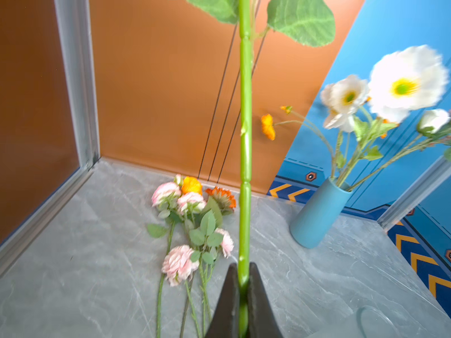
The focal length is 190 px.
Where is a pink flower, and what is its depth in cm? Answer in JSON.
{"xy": [177, 266], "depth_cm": 38.0}
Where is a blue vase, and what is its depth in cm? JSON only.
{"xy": [314, 220], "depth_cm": 54.4}
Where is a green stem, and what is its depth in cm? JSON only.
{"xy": [162, 277], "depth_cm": 39.4}
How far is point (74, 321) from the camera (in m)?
0.308
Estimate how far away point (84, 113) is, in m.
0.522
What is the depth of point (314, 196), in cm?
55.3
